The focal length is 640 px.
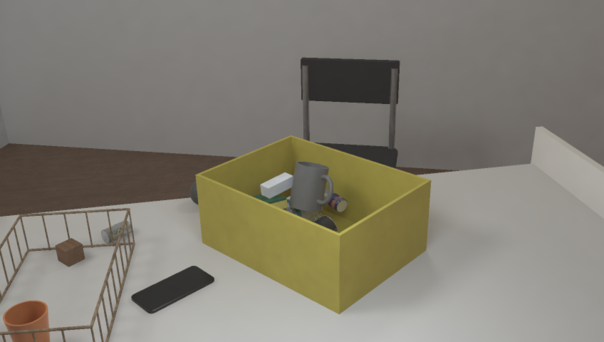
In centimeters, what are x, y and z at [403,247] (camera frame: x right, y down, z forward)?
(20.9, 15.8, 132.3)

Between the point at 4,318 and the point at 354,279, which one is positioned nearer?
the point at 4,318

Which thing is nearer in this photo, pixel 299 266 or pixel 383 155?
pixel 299 266

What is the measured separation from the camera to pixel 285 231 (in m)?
1.235

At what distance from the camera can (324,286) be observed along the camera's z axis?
1207 millimetres

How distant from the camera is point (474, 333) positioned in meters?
1.146

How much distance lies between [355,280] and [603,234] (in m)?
0.630

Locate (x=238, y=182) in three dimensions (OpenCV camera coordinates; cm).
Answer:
(-14.5, 2.7, 147.9)

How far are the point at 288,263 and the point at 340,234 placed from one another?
0.169 metres

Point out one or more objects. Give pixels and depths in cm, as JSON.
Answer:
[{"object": "phone", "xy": [172, 289], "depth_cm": 127.5}, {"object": "battery", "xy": [115, 231], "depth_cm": 145.3}, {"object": "block", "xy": [276, 185], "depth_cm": 140.6}]

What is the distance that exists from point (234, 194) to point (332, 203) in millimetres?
261

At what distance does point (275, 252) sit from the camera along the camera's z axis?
4.192ft

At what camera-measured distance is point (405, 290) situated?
4.168 feet

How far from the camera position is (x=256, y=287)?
129.0 cm

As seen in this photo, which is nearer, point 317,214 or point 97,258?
point 97,258

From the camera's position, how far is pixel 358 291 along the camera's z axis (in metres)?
1.235

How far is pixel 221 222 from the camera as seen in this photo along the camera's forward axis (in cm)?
137.2

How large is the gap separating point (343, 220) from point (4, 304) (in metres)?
0.747
